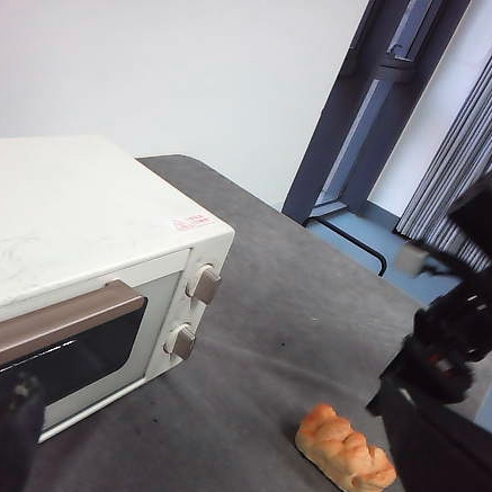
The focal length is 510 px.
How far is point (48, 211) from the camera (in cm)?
39.6
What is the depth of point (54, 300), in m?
0.33
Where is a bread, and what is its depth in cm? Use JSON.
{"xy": [346, 452], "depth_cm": 52.4}
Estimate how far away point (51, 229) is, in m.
0.38
